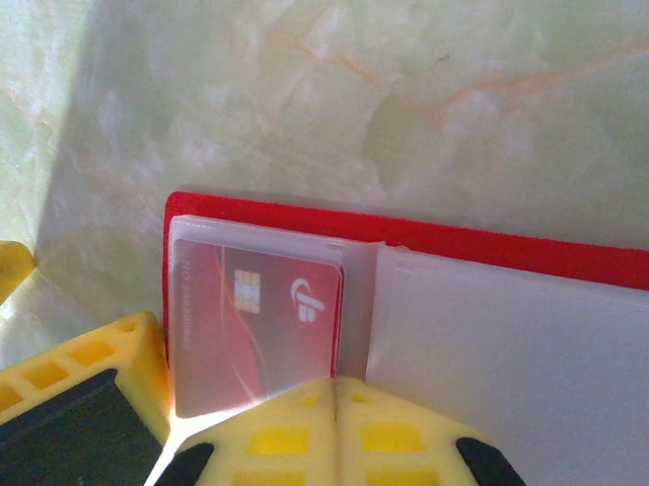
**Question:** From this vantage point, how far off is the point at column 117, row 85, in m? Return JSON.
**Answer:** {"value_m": 0.14}

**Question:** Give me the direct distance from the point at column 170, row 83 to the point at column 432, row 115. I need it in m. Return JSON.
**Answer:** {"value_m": 0.09}

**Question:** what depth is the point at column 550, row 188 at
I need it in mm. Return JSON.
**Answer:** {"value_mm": 73}

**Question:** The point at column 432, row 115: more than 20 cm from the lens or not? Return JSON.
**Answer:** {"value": false}

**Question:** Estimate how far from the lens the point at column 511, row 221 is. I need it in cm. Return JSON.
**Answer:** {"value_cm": 8}

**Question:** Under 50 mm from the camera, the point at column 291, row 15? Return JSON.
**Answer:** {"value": false}

